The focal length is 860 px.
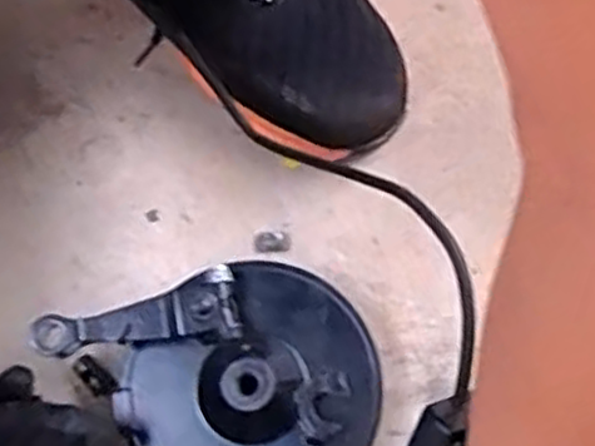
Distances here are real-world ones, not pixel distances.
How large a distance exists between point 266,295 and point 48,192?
0.485 feet

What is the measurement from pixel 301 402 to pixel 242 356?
0.123ft

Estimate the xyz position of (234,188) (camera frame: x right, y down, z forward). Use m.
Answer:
(-0.036, -0.020, 0.493)

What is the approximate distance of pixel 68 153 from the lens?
50.1cm

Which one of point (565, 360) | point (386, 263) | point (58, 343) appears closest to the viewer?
point (565, 360)

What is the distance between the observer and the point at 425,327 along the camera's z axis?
46.8 cm

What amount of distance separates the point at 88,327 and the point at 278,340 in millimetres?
92

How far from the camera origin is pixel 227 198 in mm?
492

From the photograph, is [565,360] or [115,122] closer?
[565,360]

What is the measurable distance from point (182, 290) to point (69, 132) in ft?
0.467

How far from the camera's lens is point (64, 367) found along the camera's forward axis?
1.509ft

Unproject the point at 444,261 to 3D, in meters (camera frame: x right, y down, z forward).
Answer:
(0.081, 0.021, 0.475)

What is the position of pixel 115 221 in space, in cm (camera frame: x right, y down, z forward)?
(-10.2, -0.1, 48.9)

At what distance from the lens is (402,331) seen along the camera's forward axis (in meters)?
0.469

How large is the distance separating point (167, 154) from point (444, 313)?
7.17 inches

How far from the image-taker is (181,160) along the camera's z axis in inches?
19.70

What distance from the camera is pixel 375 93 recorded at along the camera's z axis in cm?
45.1

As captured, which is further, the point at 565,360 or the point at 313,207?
the point at 313,207

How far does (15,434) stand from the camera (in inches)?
13.91

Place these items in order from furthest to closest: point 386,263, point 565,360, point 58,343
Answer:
point 386,263
point 58,343
point 565,360

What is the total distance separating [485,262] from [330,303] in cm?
10.1

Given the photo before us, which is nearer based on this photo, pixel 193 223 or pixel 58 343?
pixel 58 343

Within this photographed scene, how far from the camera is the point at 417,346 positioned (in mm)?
466
